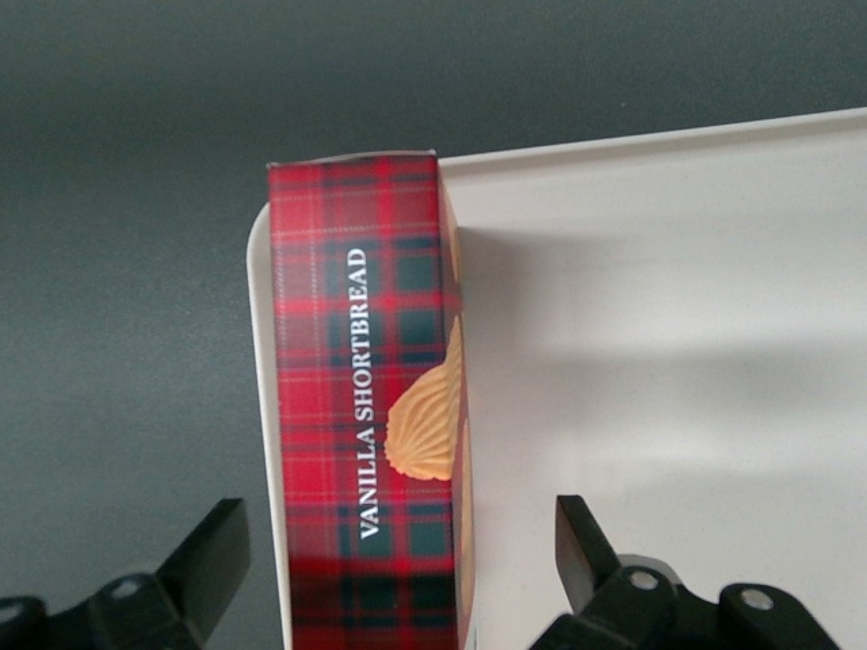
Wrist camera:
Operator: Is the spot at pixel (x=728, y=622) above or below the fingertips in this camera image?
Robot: below
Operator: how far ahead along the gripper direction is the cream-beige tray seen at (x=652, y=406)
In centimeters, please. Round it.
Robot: 5 centimeters
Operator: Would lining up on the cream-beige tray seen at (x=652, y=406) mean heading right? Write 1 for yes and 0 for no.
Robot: 1
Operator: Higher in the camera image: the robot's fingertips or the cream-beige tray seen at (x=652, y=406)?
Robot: the cream-beige tray seen at (x=652, y=406)
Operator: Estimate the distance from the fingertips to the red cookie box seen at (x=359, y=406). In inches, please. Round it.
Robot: 2 inches
